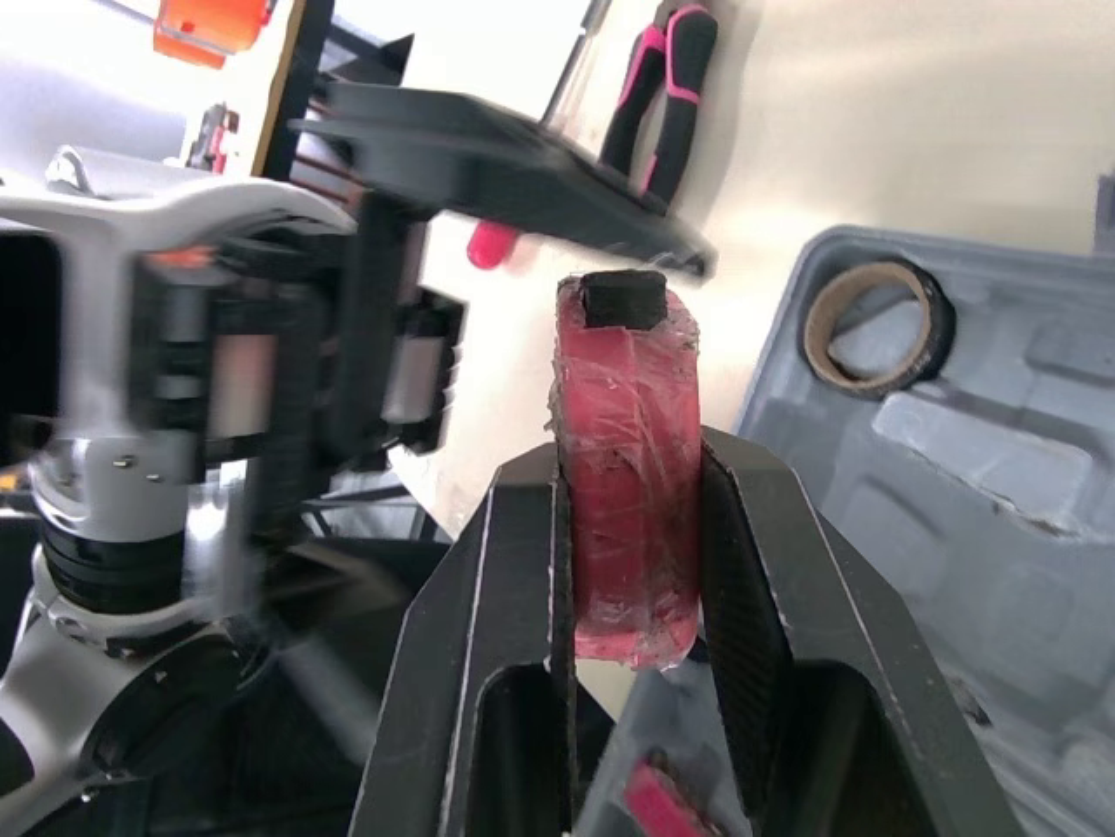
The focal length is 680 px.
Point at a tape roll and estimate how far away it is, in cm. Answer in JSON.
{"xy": [880, 325], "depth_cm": 20.0}
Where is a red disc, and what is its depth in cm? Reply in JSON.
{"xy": [629, 522], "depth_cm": 8.3}
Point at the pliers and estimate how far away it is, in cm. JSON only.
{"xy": [671, 70], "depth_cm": 27.9}
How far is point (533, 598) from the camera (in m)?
0.063
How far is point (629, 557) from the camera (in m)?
0.083
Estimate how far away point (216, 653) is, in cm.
25.7
